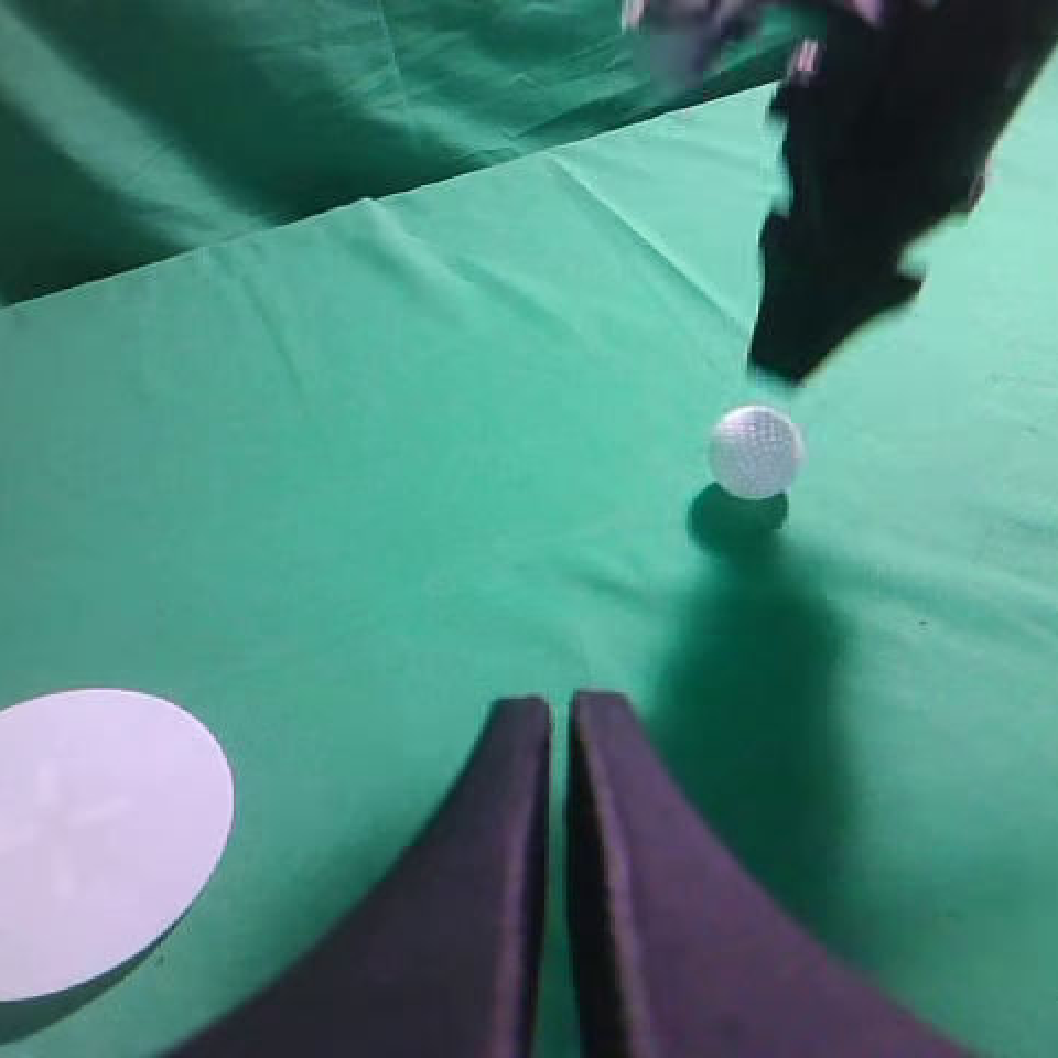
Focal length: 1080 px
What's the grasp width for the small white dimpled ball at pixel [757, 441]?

approx. 38 mm

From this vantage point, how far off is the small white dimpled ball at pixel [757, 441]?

approx. 452 mm

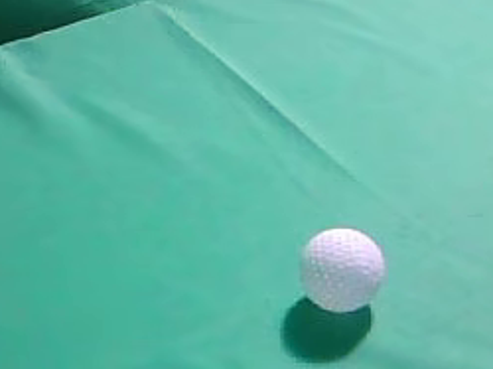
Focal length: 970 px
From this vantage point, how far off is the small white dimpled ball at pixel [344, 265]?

approx. 449 mm

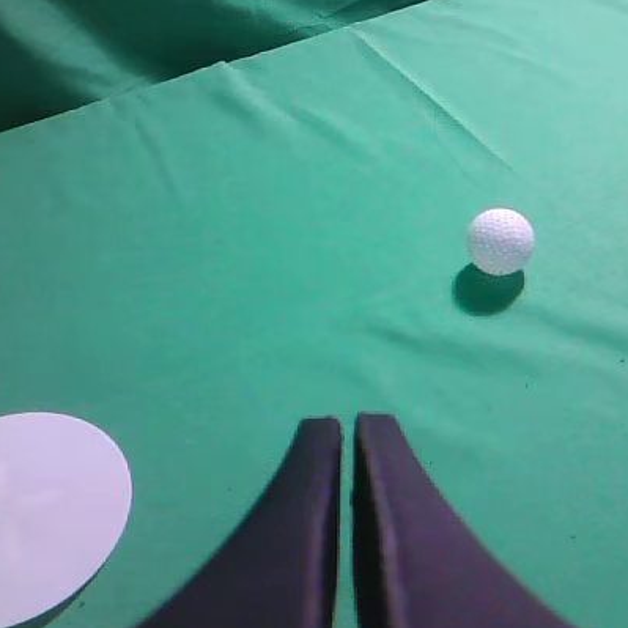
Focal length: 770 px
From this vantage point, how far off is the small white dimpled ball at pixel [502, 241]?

approx. 449 mm

